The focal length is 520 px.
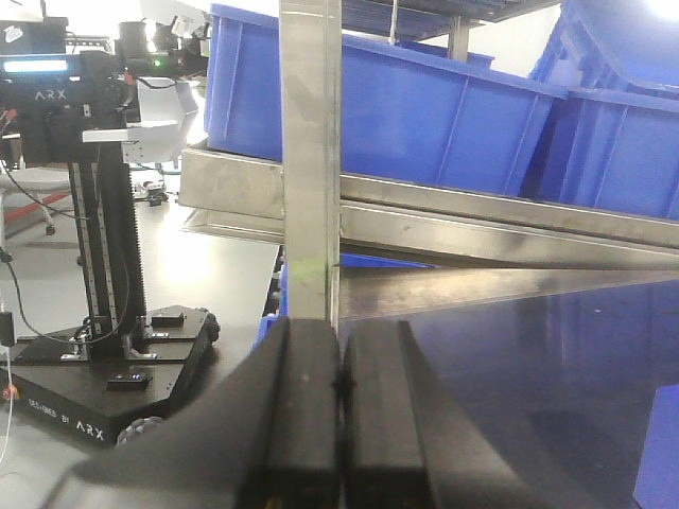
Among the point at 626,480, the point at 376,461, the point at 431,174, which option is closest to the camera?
the point at 376,461

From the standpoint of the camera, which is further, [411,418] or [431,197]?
[431,197]

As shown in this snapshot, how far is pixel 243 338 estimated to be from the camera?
5.673 feet

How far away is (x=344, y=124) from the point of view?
661mm

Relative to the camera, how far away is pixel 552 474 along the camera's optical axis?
1.007 ft

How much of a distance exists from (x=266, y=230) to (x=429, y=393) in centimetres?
55.3

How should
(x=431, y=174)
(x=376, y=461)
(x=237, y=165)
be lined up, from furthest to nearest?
(x=431, y=174)
(x=237, y=165)
(x=376, y=461)

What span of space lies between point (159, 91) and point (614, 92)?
35.56 inches

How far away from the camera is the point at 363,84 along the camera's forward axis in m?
0.644

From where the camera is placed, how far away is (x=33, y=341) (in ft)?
4.729

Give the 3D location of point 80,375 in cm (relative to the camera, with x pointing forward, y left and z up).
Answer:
(131.4, 61.5, -35.8)

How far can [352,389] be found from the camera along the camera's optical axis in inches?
3.51

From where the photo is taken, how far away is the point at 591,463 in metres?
0.313

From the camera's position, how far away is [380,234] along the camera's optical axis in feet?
1.948

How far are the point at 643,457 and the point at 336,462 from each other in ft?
1.037

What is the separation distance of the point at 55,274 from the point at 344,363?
2328mm

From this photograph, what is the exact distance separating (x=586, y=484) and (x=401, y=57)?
48.5 cm

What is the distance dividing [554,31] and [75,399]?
4.052ft

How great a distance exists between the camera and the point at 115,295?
4.364 ft

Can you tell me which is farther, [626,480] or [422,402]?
[626,480]

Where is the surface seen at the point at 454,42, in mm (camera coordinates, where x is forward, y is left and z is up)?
(1116, -268, 400)

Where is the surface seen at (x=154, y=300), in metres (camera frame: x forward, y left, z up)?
(1.969, 0.648, -0.258)

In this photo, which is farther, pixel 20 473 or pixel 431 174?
pixel 20 473
